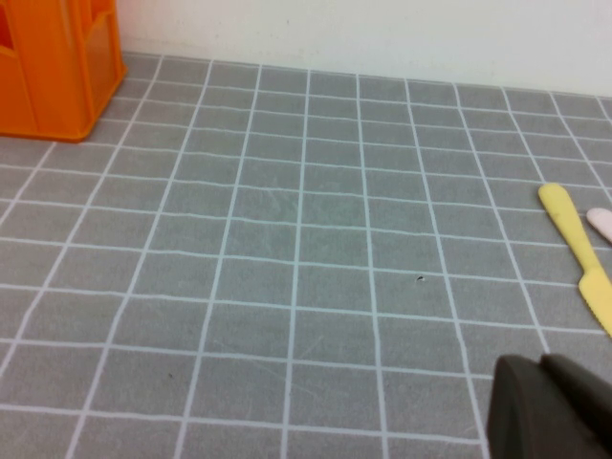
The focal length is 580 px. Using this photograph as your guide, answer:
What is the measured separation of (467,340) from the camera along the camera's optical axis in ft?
1.08

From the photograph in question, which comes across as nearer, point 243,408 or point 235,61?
point 243,408

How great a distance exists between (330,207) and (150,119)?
17.1 cm

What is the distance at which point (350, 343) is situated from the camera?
32.1 centimetres

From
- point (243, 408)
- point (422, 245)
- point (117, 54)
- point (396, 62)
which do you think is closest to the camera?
point (243, 408)

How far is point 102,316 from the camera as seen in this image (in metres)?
0.32

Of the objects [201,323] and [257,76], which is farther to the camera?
[257,76]

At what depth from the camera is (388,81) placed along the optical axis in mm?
544

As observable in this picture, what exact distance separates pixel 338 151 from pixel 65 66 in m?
0.20

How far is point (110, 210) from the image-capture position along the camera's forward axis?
383 millimetres

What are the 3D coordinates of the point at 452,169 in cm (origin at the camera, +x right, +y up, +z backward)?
(11.5, 5.6, -45.0)

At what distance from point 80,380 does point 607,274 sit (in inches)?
12.67

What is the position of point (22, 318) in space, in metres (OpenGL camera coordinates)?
(-0.151, -0.041, -0.315)

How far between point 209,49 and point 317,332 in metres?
0.33

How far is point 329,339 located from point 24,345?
16.0cm

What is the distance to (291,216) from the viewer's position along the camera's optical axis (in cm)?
39.4

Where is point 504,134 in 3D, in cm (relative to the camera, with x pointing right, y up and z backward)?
(16.9, 9.1, -49.3)

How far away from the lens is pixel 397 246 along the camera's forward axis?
382 millimetres

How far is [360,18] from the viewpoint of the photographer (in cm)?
51.3

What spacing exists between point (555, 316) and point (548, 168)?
158 millimetres

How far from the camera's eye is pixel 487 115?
1.686 ft

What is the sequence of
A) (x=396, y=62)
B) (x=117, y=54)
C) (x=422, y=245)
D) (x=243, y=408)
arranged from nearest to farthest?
(x=243, y=408)
(x=422, y=245)
(x=117, y=54)
(x=396, y=62)

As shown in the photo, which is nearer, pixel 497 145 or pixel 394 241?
pixel 394 241
